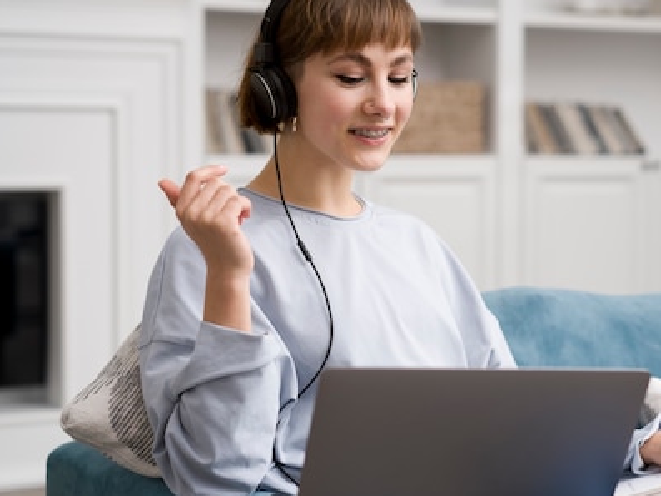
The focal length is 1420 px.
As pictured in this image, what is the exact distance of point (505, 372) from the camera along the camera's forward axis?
136 cm

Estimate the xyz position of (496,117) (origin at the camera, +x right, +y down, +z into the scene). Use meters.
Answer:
(0.55, -0.43, 4.69)

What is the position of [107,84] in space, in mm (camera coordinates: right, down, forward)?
(-627, -462, 4024)

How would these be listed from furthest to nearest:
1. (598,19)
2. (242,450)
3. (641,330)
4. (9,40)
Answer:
(598,19) → (9,40) → (641,330) → (242,450)

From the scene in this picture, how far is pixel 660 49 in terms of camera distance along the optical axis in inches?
210

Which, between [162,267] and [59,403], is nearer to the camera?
[162,267]

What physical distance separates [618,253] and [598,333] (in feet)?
8.84

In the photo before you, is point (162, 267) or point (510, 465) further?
point (162, 267)

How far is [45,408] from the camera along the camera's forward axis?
4083 millimetres

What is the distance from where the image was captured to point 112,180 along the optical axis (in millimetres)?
4046

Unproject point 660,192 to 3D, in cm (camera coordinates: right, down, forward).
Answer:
(116, -20, 497)

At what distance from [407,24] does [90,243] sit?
2385 mm

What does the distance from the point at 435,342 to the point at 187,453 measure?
39 centimetres

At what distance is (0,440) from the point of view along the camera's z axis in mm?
4012

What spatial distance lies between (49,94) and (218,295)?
8.26ft

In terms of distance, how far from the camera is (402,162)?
4.49 m

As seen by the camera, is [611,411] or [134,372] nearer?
[611,411]

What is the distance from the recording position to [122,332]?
4.08 metres

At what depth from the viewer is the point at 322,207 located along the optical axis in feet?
6.08

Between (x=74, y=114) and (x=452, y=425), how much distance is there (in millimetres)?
2795

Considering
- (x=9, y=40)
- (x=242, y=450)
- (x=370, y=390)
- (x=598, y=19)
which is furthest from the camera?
(x=598, y=19)

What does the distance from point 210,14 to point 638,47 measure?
5.50 feet

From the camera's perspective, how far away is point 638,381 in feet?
4.65
